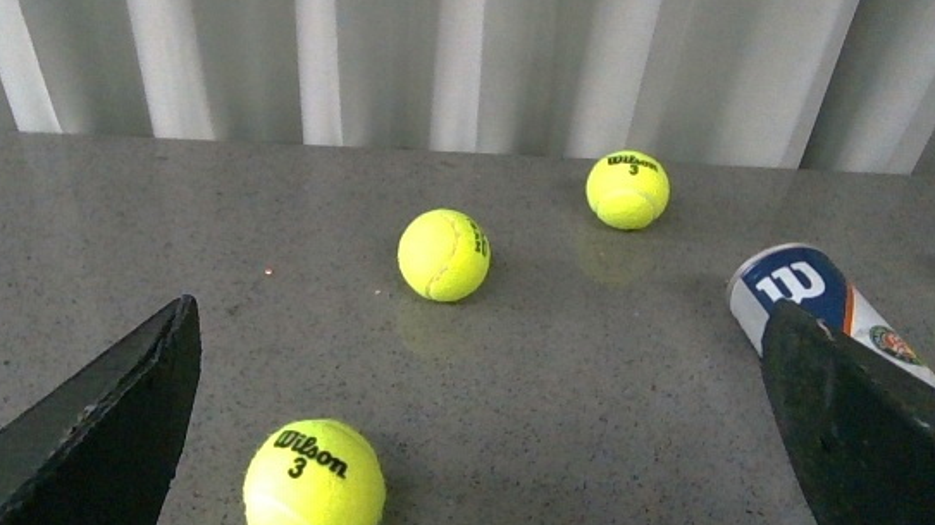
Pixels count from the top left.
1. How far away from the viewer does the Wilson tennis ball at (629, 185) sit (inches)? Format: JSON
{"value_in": 22.6}
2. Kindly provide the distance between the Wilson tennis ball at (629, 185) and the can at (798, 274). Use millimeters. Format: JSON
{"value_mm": 169}
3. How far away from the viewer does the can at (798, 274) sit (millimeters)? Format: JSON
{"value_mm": 424}
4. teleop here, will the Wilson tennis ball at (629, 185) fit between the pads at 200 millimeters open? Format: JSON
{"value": true}
